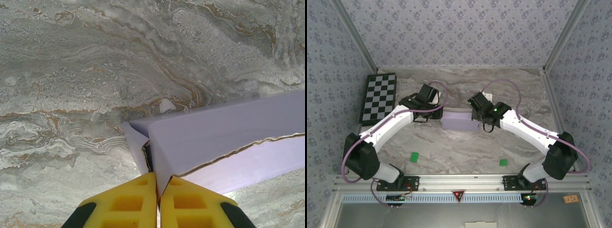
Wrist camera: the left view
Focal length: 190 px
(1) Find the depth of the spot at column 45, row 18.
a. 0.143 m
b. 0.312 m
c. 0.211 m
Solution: c
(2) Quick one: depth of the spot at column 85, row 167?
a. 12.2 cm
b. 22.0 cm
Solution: b
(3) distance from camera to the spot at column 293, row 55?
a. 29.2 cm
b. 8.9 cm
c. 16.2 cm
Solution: a
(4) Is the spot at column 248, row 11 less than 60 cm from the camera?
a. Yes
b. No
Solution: a
